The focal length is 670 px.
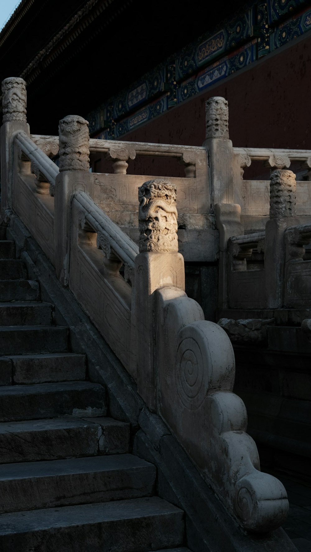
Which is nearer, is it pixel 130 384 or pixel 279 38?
pixel 130 384

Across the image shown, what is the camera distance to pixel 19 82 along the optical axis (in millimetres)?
6922

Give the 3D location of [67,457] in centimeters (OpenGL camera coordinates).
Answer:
(-51, -105, -383)

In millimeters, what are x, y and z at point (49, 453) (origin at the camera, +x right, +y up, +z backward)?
(-604, -1018, -3807)

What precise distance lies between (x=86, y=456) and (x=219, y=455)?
98 centimetres

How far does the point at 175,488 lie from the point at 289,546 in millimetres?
728

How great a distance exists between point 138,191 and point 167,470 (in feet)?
5.32

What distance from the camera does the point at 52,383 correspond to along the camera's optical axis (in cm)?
449

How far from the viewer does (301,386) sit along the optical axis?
595 cm

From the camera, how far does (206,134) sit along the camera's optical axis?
7469 millimetres

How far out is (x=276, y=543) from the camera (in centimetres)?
303

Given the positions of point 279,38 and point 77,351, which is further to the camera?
point 279,38

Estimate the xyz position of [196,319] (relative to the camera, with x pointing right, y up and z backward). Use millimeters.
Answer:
(226, -242, -3699)

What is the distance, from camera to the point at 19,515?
3.31 meters

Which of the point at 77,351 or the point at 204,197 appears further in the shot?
the point at 204,197

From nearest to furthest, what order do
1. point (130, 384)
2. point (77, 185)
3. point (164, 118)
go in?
point (130, 384)
point (77, 185)
point (164, 118)

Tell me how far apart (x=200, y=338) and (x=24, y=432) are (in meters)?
1.16

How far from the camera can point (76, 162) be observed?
545 cm

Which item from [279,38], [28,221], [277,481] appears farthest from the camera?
[279,38]

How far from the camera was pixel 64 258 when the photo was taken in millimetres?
5324

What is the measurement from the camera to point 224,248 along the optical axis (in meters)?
7.12

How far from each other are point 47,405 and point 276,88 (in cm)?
638

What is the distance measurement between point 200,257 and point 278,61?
3517 mm
